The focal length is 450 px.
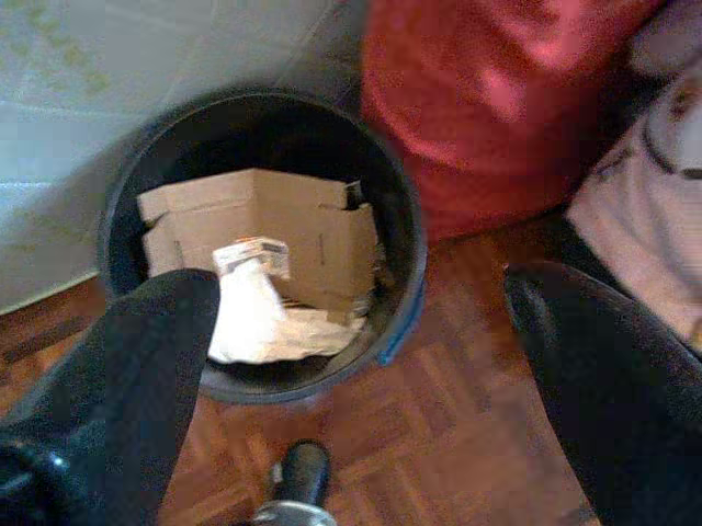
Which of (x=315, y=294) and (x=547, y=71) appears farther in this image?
(x=315, y=294)

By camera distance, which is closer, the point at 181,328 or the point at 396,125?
the point at 181,328

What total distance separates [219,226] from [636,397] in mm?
479

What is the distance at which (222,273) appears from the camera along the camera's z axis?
50.3 centimetres

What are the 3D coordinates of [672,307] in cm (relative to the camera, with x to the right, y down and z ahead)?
(30.9, 4.7, 42.4)

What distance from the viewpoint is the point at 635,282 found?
453 millimetres

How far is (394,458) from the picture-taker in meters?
0.629

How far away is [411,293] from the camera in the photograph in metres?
0.395

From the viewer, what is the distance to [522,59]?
32.0cm

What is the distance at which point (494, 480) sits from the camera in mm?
619

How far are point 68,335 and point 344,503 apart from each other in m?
0.471

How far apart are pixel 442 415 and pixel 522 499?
154 millimetres

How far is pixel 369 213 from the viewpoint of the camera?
18.55 inches

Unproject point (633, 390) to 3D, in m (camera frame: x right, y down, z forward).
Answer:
(0.041, 0.019, 0.063)

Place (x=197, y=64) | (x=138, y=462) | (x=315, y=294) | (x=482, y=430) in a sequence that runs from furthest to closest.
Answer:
(x=482, y=430) → (x=315, y=294) → (x=197, y=64) → (x=138, y=462)

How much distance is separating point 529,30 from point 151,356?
1.033 feet

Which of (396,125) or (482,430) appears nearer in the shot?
(396,125)

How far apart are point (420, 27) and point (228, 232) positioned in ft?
0.995

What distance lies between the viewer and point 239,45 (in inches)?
15.62

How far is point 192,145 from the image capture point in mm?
452

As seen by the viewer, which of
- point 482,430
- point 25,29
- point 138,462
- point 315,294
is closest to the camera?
point 138,462

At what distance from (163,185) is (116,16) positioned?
0.169 m

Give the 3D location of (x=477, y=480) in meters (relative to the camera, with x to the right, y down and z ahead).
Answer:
(0.178, 0.311, 0.620)
